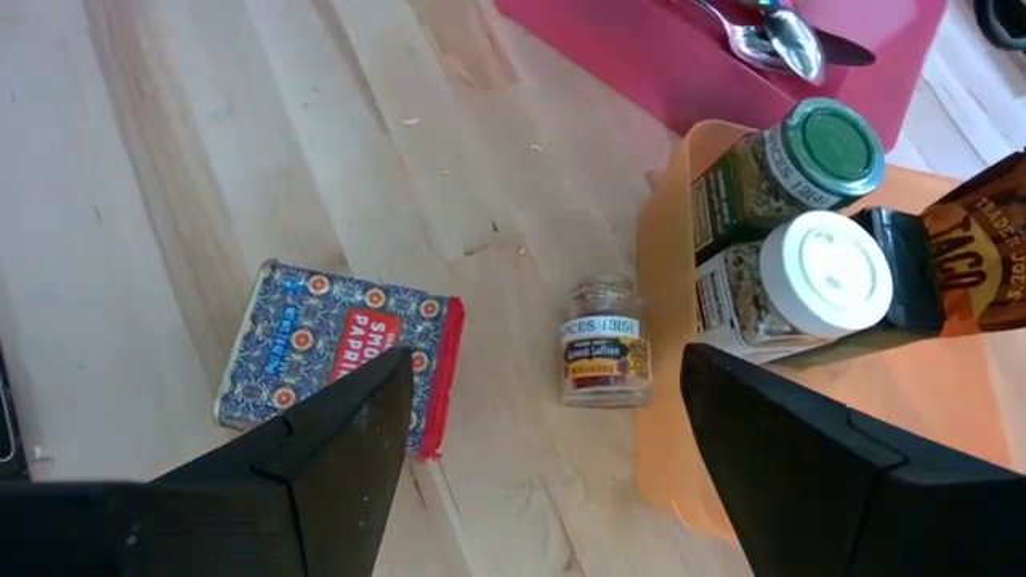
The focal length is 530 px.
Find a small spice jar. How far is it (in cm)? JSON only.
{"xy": [606, 366], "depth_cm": 22.7}
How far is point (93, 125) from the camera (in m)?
0.252
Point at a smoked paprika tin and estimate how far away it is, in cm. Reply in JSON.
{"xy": [326, 319], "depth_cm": 20.5}
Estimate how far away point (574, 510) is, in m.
0.242
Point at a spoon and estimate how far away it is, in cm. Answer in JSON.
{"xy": [789, 32], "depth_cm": 34.3}
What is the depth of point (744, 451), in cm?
8.5
